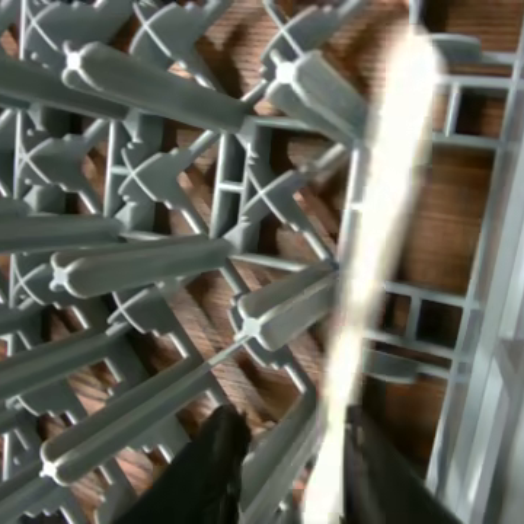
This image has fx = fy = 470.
Q: Where does the pegs at (0, 232) sit relative to the end effector, in its frame, along all three axes? (Unit: centimeters) Use a full sentence.
A: From the current fingertip position, the pegs at (0, 232) is reached by moving 9.4cm to the left, 1.4cm up and 7.0cm forward.
